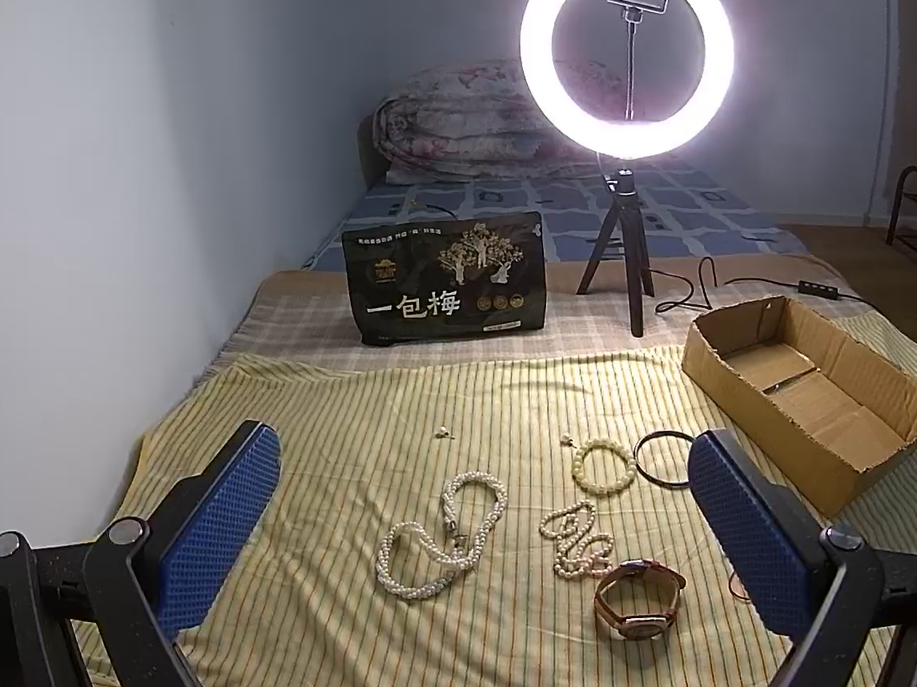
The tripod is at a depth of 59.1 cm.
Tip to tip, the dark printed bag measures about 23.5 cm.
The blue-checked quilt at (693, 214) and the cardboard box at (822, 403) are 69.5 cm apart.
